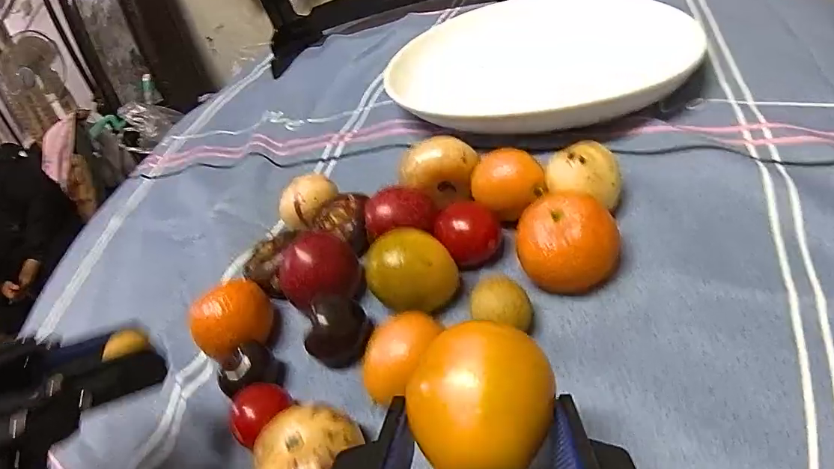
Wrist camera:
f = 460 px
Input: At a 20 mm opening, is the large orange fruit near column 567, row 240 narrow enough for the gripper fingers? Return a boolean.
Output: False
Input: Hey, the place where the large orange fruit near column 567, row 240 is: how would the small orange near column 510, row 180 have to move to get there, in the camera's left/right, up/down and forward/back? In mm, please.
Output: right by 21, down by 34 and back by 38
